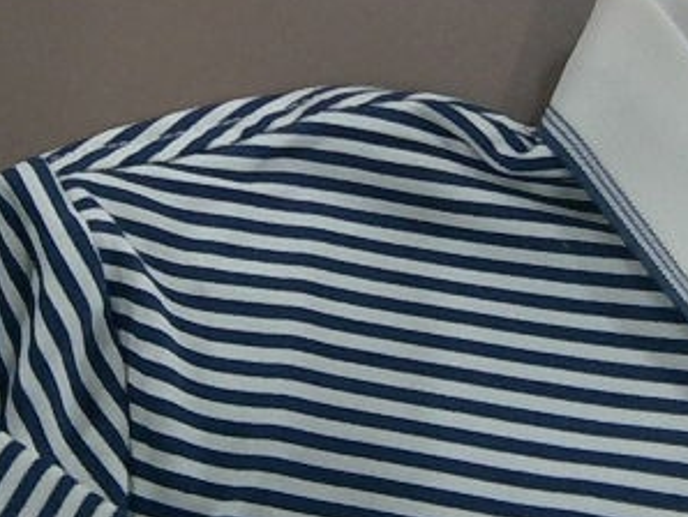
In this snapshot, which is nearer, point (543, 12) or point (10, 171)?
point (10, 171)

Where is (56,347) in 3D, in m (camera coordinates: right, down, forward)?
(-0.057, 0.018, 0.212)

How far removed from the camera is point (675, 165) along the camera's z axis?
0.764ft

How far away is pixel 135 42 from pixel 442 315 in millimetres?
96

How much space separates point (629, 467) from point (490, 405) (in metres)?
0.03

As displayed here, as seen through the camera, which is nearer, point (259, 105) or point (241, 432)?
point (241, 432)

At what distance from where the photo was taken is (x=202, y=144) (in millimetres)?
239

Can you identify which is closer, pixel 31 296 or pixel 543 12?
pixel 31 296

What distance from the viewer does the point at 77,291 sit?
21.4 cm

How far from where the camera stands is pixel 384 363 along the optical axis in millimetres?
228

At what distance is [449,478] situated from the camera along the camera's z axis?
0.726ft

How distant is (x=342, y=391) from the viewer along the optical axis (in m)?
0.23

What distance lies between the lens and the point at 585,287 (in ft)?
0.78

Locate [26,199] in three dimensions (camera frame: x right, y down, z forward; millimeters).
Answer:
(-67, -12, 223)

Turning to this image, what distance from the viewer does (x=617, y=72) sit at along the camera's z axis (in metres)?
0.24

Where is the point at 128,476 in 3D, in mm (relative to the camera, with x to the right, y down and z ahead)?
(-43, 43, 215)

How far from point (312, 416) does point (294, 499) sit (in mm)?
17

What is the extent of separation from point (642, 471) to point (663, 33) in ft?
0.30

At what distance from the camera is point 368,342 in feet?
0.75

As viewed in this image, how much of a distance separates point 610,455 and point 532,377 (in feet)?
0.07

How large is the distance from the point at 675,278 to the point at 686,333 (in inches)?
0.58
